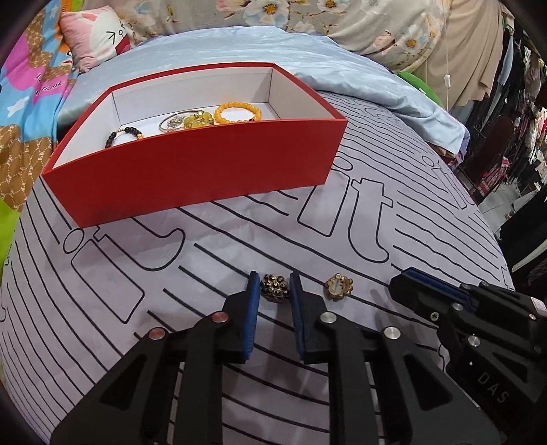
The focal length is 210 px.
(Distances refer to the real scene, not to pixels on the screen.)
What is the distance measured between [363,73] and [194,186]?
0.566 metres

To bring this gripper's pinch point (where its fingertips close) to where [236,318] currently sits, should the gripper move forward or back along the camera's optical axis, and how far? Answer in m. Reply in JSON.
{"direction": "back", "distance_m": 0.049}

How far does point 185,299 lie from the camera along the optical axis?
0.115 m

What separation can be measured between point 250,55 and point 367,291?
1.608 ft

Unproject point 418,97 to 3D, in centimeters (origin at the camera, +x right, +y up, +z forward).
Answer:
(50.4, 43.4, 50.1)

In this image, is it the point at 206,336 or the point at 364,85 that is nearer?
the point at 206,336

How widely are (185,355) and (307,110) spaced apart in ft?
0.679

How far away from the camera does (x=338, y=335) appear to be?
66 mm

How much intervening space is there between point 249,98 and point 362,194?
20.5cm

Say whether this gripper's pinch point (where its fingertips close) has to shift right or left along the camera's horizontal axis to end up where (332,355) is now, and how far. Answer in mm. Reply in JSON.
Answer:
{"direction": "right", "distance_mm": 21}

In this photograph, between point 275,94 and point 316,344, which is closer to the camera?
point 316,344

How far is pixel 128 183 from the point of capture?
115 mm

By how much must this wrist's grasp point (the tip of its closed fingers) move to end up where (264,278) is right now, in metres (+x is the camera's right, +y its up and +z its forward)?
(-0.005, 0.000, -0.003)

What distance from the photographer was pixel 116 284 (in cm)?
10.9

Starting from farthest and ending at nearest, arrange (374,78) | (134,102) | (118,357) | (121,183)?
(374,78), (134,102), (121,183), (118,357)

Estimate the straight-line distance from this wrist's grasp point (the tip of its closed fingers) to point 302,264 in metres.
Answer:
0.023

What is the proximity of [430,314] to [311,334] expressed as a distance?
0.228 feet

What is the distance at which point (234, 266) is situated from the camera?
132 millimetres

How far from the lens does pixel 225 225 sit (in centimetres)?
14.8

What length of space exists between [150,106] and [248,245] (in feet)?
0.782

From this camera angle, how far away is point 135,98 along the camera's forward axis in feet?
0.646

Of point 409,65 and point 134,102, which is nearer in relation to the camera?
point 134,102

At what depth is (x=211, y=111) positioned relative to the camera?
0.797 ft

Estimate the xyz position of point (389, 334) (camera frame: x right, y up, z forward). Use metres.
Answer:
(0.044, -0.043, 0.063)

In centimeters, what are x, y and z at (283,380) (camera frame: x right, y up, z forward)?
(0.6, -9.0, 9.5)

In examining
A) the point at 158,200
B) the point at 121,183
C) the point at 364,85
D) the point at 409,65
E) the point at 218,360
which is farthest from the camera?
the point at 409,65

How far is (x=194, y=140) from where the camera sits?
108 millimetres
